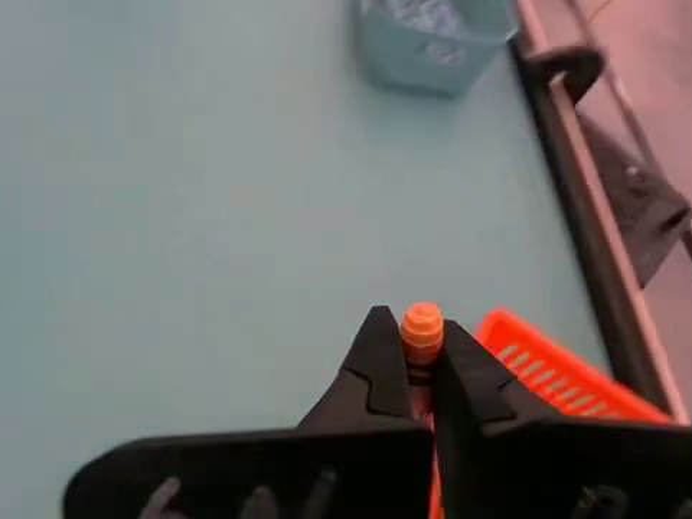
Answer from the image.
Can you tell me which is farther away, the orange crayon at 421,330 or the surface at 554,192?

The surface at 554,192 is further.

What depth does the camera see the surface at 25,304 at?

About 22.0cm from the camera.

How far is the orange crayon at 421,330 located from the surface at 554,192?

Best guess: 28.9cm.

